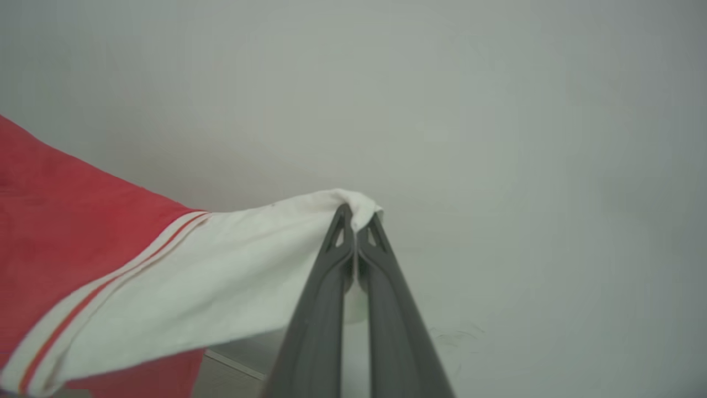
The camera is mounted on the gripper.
Point x=452, y=288 appears at a camera distance of 16.6 inches.
The camera sees point x=148, y=176 at a depth of 16.3 inches.
The depth of point x=502, y=383 is 19.8 inches.
Of point x=248, y=41 and point x=441, y=275, the one in front from the camera's view is point x=248, y=41.
In this image, the depth of point x=205, y=17 is roughly 12.1 inches.
The picture puts point x=125, y=43 at a depth of 13.1 inches.
